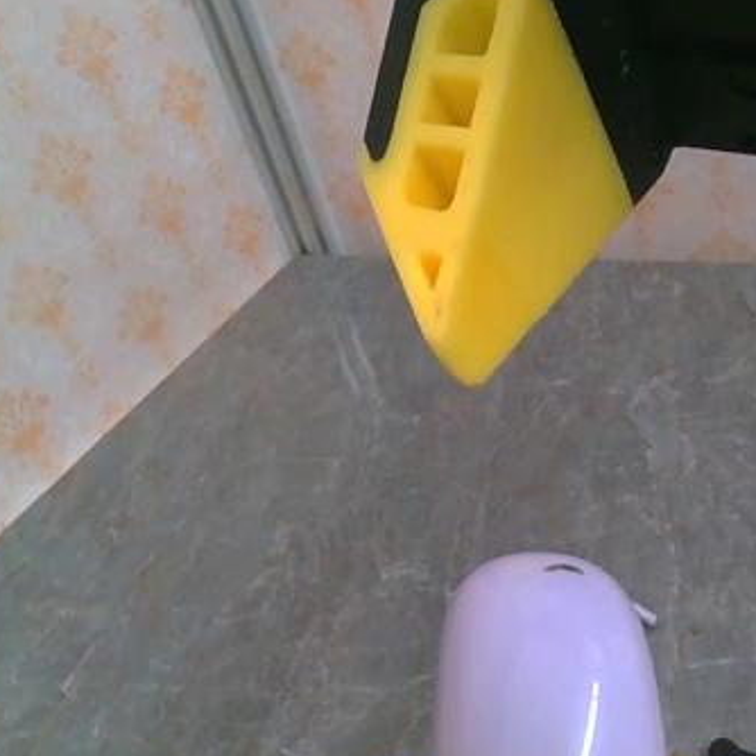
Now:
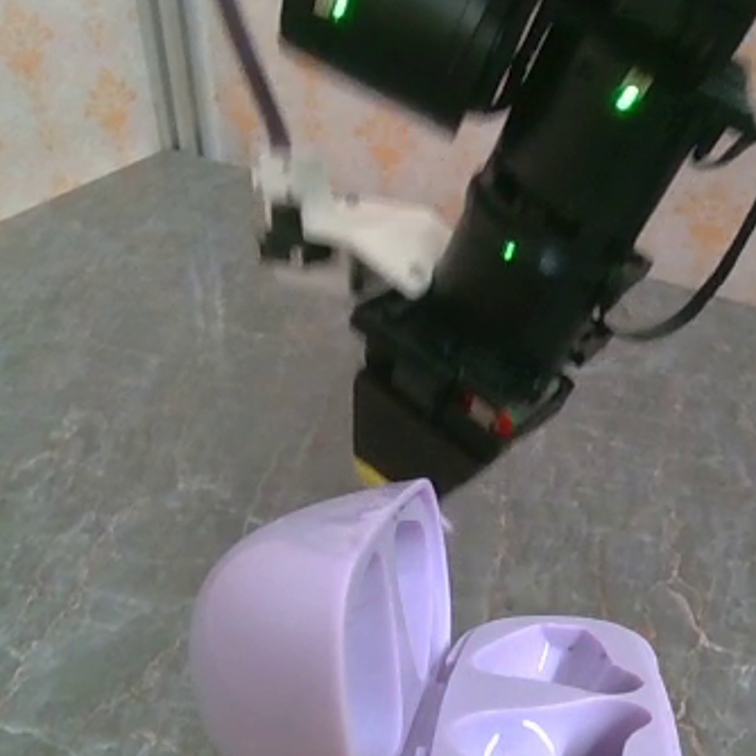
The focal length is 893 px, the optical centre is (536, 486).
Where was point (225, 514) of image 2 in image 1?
[427, 595]
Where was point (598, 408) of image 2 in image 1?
[740, 414]
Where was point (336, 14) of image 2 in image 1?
moved
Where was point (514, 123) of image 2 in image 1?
moved
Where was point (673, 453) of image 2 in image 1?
out of view
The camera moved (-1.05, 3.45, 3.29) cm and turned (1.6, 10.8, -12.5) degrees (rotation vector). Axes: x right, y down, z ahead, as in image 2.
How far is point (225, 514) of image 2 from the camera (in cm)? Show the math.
Same point in image 1: (427, 595)
Lens distortion: small
Corrected for the turn = (427, 595) rotated by (-1.6, -10.8, 12.5) degrees = (225, 579)
Shift in y = 579 - 514 = 65 px
Pixels from centre = 579 - 486 = 93 px
Depth = (focal length * move down - pixels from centre * move ahead) / shift = (893 * 3.45 - 93 * 3.29) / 65 = (3080.85 - 305.97) / 65 = 2774.88 / 65 = 42.7 cm
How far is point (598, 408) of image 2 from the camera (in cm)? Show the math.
Same point in image 1: (740, 414)
Lens distortion: small
Corrected for the turn = (740, 414) rotated by (-1.6, -10.8, 12.5) degrees = (577, 467)
Shift in y = 467 - 408 = 59 px
Pixels from centre = 467 - 486 = -19 px
Depth = (focal length * move down - pixels from centre * move ahead) / shift = (893 * 3.45 - (-19) * 3.29) / 59 = (3080.85 - (-62.51)) / 59 = 3143.36 / 59 = 53.3 cm
